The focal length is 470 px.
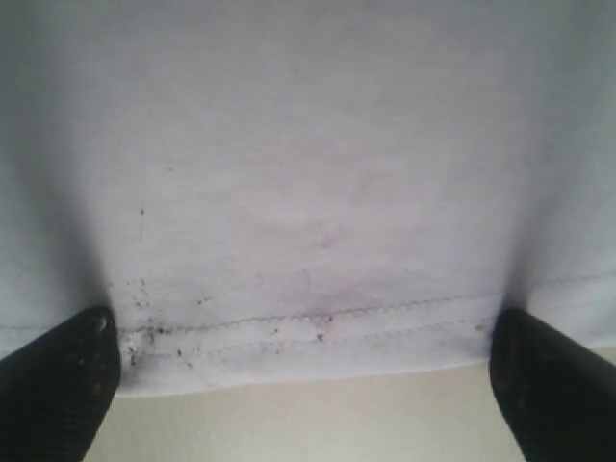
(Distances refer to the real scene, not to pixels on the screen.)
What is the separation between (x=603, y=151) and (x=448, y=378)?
6.8 cm

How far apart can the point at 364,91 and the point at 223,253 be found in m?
0.05

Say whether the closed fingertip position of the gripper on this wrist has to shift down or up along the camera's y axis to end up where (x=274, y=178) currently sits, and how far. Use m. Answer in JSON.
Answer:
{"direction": "up", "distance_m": 0.039}

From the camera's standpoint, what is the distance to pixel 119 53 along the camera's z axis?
0.10m

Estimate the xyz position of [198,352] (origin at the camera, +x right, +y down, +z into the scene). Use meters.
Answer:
(-0.027, 0.036, 0.120)

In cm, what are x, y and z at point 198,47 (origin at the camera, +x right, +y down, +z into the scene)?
(-2.3, -3.5, 10.1)

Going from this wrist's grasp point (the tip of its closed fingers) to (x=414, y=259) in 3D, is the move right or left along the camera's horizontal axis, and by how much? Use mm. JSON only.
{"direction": "right", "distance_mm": 26}

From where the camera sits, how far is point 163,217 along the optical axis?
11.2 cm

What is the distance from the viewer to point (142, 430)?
133 mm

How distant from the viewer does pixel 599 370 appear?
0.09m

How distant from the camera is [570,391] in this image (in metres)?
0.09

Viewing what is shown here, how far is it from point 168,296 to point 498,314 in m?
0.08

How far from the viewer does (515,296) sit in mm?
118

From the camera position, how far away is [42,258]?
0.12 meters

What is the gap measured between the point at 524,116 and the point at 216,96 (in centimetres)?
6.8

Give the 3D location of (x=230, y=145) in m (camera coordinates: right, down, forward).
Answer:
(-0.017, -0.015, 0.107)

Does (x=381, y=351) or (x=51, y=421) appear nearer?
(x=51, y=421)

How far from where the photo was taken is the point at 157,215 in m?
0.11

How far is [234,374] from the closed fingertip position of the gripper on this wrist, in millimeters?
20

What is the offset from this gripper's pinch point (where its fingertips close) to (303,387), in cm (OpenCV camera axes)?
(0.0, 1.6, 0.9)

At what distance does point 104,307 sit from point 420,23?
0.10m

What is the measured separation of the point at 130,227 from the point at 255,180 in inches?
1.26

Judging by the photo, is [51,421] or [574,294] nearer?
[51,421]

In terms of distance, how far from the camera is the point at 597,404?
0.08 meters
